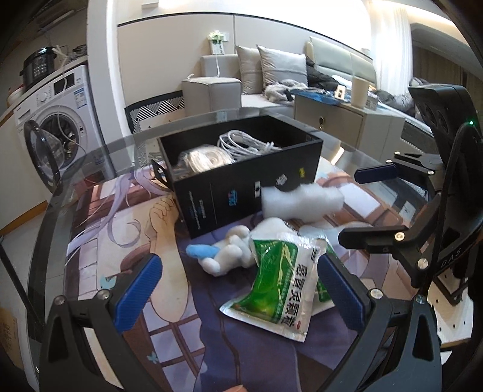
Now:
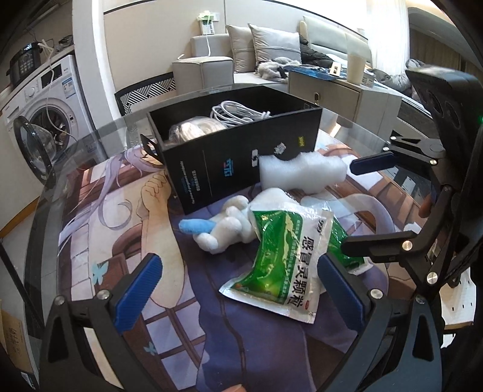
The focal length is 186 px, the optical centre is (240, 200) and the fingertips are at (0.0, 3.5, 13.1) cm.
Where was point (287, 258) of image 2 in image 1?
[282, 283]
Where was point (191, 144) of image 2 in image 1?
[200, 177]
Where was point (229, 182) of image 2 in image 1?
[233, 210]
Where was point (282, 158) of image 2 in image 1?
[283, 189]
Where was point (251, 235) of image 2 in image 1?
[251, 261]
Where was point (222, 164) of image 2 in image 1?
[227, 194]
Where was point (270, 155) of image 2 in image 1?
[272, 187]
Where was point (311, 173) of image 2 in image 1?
[309, 204]
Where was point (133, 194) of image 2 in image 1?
[142, 215]
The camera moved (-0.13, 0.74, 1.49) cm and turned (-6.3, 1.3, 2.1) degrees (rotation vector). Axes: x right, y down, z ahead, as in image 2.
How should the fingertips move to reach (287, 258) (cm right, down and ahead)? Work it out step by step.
In image 1: (282, 283)
Lens distortion: small
Without the rotation = (282, 283) rotated by (6.3, -1.3, -2.1) degrees = (278, 258)
Disparity in x = 278 − 287 = -9 px, too small to triangulate
Depth ≈ 11.8 cm
Right of the camera ≈ 3.2 cm
Down from the camera ≈ 3.9 cm
From the fingertips = (right, down, depth) − fingertips = (3.2, 3.9, 11.8) − (0.0, 3.5, 13.1) = (3.2, 0.4, -1.3) cm
Is that point where the fingertips would close? maybe
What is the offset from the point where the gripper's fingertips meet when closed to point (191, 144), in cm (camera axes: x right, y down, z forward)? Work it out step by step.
In image 1: (200, 177)
Lens distortion: too large to triangulate
Depth ≈ 13.0 cm
Right of the camera ≈ -3.6 cm
Down from the camera ≈ -4.2 cm
From the fingertips = (right, down, depth) − fingertips = (-3.6, -4.2, 13.0) − (0.0, 3.5, 13.1) = (-3.6, -7.7, -0.1) cm
Is that point where the fingertips would close? no
